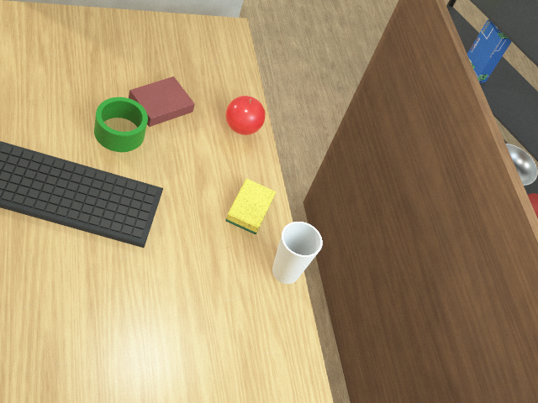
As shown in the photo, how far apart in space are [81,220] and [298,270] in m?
0.381

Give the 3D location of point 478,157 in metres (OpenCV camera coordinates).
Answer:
(0.401, -0.084, 1.538)

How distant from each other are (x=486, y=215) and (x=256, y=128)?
18.42 inches

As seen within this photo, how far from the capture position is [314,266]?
7.750 ft

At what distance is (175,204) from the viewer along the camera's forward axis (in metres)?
1.466

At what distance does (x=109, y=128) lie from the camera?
4.823ft

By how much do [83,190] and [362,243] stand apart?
865mm

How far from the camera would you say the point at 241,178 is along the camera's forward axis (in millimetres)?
1540

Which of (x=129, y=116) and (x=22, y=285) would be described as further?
(x=129, y=116)

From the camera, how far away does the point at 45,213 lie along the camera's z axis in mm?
1371

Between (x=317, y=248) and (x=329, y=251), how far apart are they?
92.1cm

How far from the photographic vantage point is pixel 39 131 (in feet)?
4.883

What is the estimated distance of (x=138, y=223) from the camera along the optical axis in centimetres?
140.1

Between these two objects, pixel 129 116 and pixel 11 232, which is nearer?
pixel 11 232

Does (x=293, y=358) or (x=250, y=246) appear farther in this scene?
(x=250, y=246)

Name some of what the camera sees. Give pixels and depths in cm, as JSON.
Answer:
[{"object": "sponge", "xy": [250, 206], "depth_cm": 147.3}]

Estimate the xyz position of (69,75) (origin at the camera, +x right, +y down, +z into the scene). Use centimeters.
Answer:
(-39.4, -24.9, 158.7)

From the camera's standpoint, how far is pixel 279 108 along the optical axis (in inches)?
106.63
